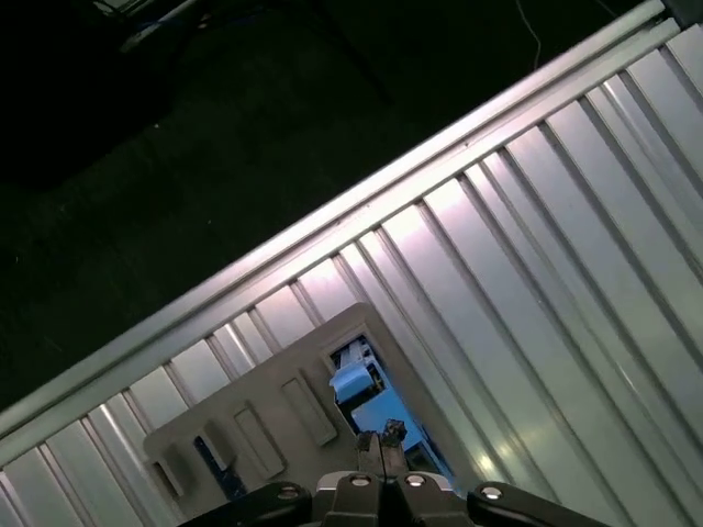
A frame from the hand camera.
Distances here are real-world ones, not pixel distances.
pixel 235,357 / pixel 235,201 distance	87.0 cm
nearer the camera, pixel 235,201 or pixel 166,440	Pixel 166,440
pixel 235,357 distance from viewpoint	34.2 cm
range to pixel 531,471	34.0 cm
